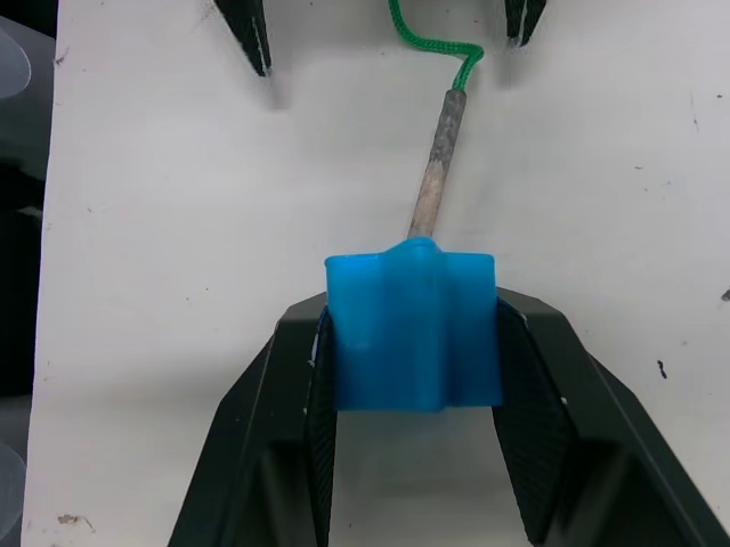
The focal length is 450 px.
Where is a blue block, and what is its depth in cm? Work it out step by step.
Position in the image: (412, 307)
Edges: (408, 239), (418, 411)
Size in the image = sqrt((418 - 408)^2 + (411 - 239)^2) = 172 px
Physical size ≈ 3.0 cm
Distance from the camera = focal length * physical size / size in the image = 450 * 3.0 / 172 = 7.8 cm
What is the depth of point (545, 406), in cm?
6.4
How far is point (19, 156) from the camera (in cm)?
27.5
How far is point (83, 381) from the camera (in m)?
0.099
